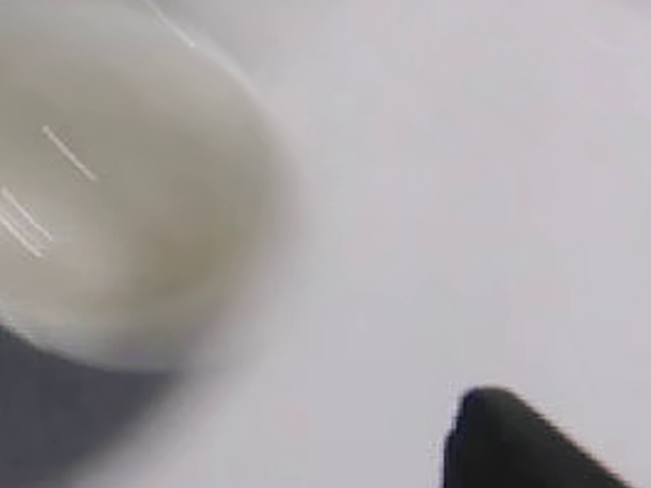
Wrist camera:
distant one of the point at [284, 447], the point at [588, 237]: point at [588, 237]
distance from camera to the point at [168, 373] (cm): 27
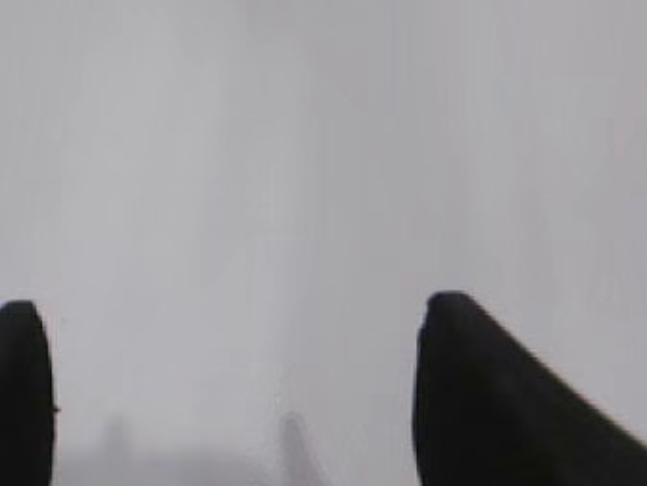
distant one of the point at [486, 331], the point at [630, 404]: point at [630, 404]
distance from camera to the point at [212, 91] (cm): 37
